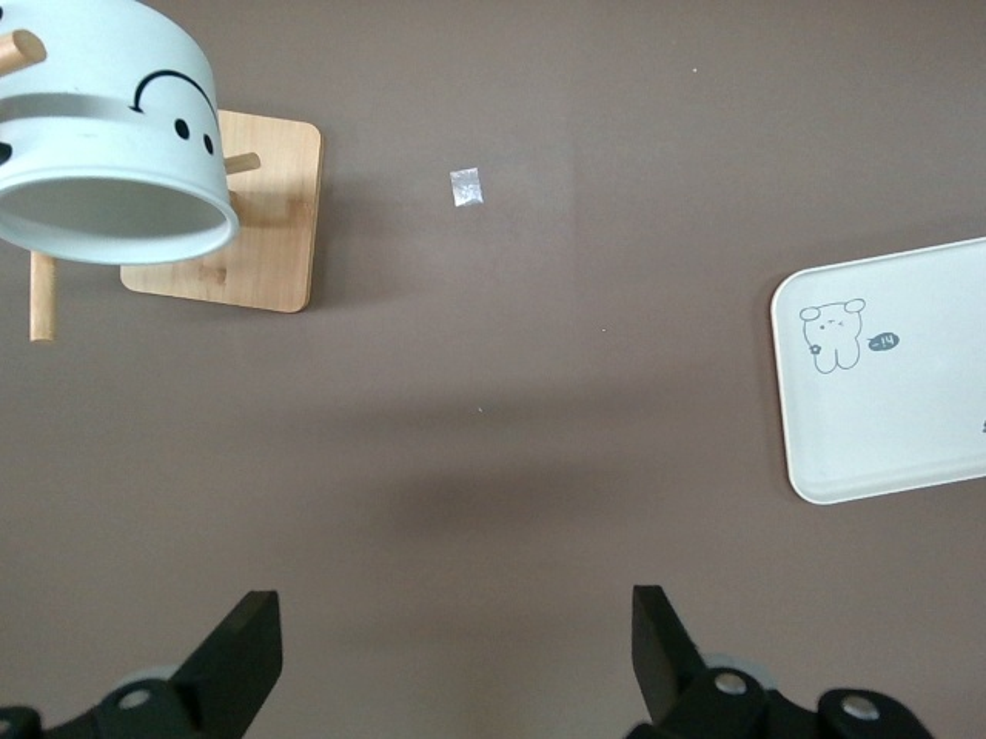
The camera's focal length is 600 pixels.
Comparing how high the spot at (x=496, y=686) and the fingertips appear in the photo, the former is lower.
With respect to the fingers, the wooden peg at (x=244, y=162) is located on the left.
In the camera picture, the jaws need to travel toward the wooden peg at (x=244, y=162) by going up.
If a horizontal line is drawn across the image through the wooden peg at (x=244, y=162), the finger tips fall below it.
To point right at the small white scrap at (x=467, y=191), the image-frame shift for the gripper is up.
